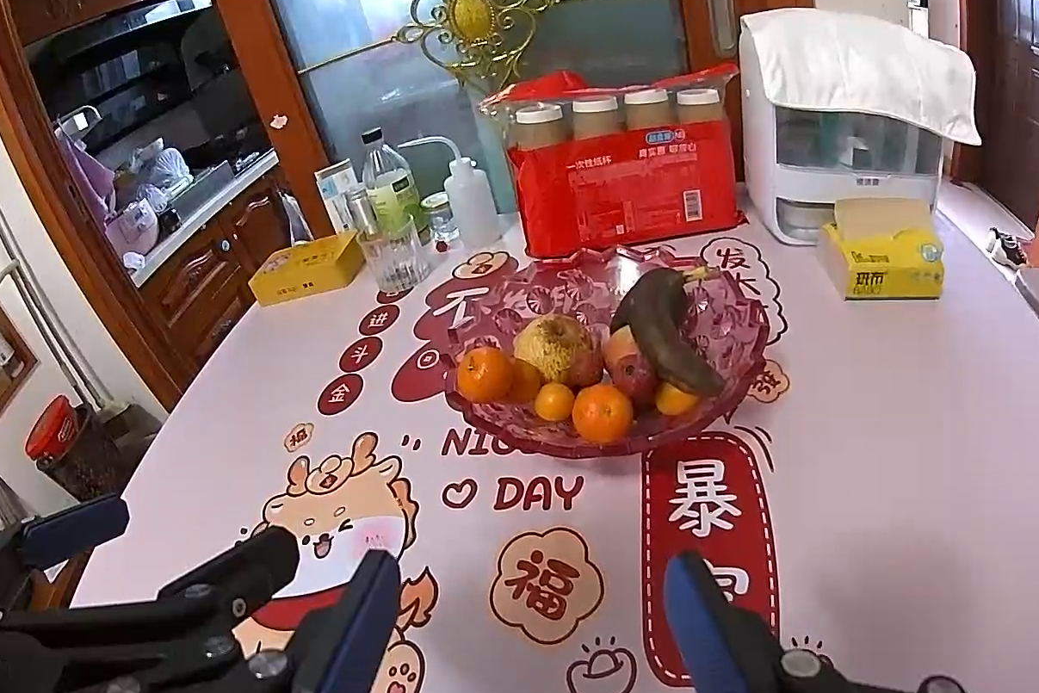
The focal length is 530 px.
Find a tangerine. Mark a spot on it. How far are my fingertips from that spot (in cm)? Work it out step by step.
Where the fingertips would meet: at (536, 566), depth ≈ 12.9 cm
Tangerine: at (604, 413), depth ≈ 37.8 cm
Forward = object depth − fingertip depth = 37.8 − 12.9 = 24.9 cm
Right of the fingertips ≈ 5.1 cm
Down from the fingertips ≈ -4.2 cm
Straight-line distance = √(forward² + right² + down²) = √(24.9² + 5.1² + (-4.2)²) = 25.8 cm
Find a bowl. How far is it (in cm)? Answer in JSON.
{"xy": [728, 324], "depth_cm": 43.4}
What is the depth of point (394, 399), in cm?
53.0
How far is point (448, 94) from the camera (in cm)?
68.8
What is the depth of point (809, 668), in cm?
7.4
